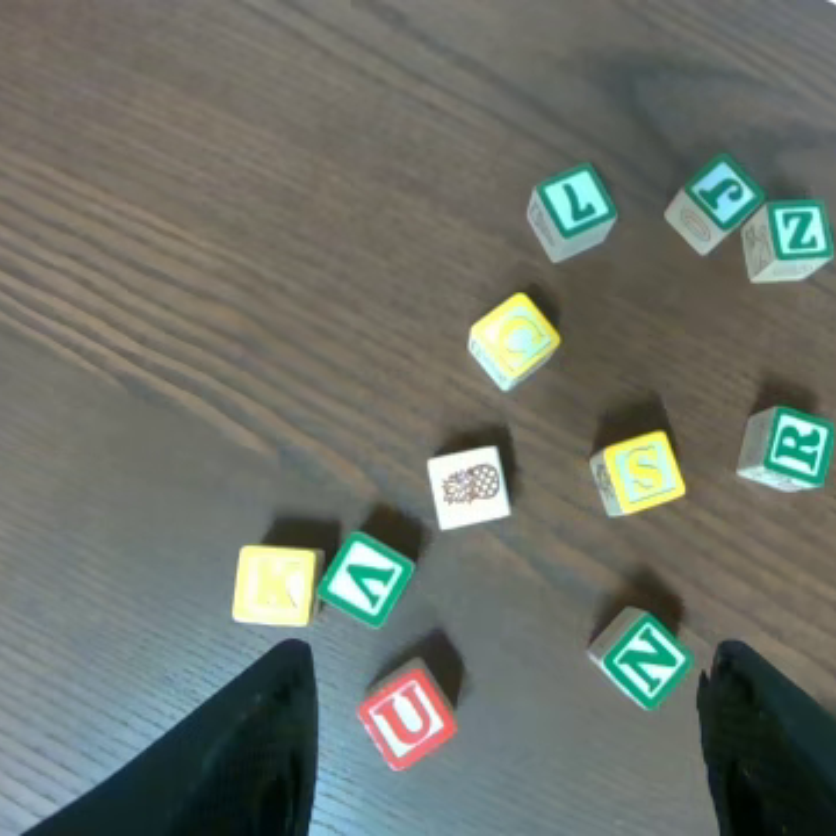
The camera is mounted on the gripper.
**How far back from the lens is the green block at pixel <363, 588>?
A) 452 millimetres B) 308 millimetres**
B

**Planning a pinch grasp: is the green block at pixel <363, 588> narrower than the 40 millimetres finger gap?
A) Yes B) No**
A

